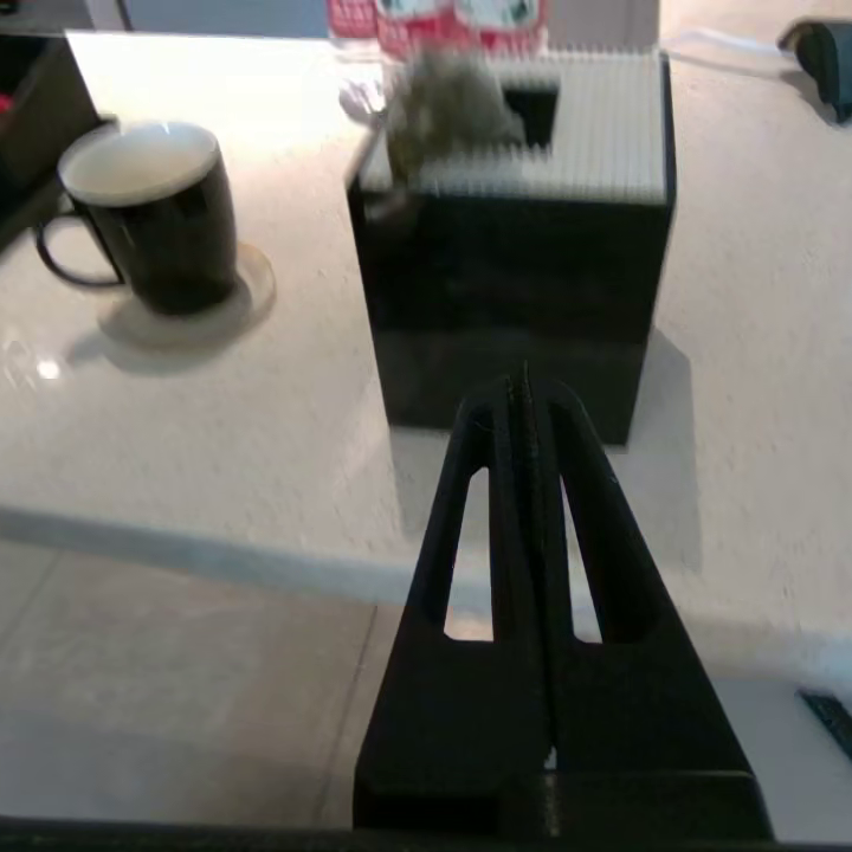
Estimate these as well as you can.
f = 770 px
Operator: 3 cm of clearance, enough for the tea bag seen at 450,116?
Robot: No
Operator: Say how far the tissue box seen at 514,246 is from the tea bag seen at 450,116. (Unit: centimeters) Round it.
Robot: ~5 cm
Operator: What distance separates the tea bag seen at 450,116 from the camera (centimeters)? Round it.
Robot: ~29 cm
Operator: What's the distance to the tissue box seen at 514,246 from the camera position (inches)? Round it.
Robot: ~12 in
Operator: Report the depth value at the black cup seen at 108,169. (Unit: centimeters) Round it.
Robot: ~46 cm
